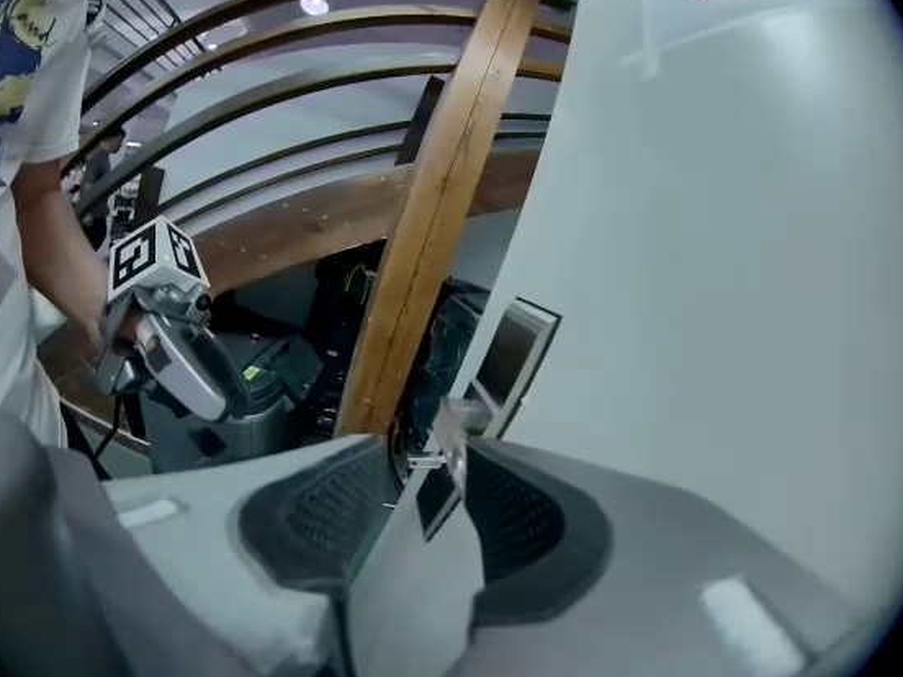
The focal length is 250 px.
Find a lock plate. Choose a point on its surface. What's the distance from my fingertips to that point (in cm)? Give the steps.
Where the fingertips would meet: pixel (406, 431), depth: about 10.7 cm
Lock plate: pixel (512, 357), depth: about 21.9 cm
Forward = object depth - fingertip depth = 21.9 - 10.7 = 11.2 cm
Right of the fingertips: about 9.1 cm
Down from the fingertips: about -1.4 cm
Straight-line distance = sqrt(forward^2 + right^2 + down^2) = sqrt(11.2^2 + 9.1^2 + (-1.4)^2) = 14.5 cm
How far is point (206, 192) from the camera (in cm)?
131.1
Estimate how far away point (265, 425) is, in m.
0.590
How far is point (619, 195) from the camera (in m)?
0.148
